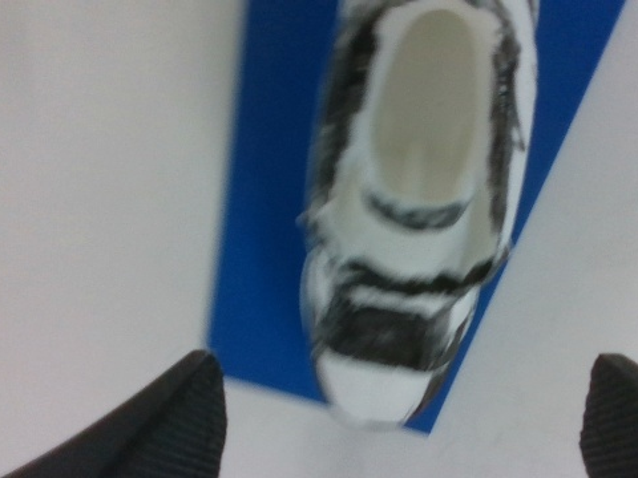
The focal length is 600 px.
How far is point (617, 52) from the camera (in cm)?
17.6
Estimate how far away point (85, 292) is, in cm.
23.4
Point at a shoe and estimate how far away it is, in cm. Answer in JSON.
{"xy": [391, 307], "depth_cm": 16.4}
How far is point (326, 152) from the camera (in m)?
0.157
